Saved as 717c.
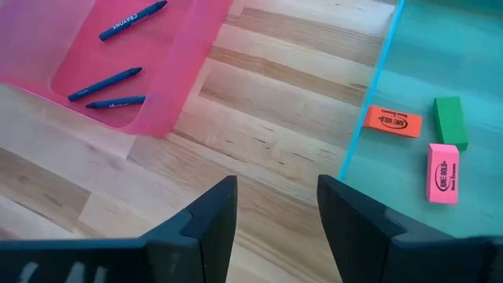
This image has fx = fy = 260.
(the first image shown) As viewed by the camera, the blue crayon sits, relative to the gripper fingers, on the left.
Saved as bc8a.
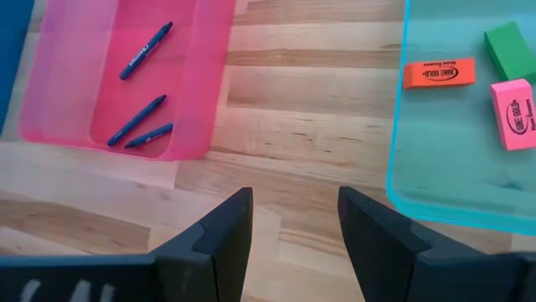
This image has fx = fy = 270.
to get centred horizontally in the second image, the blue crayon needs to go right.
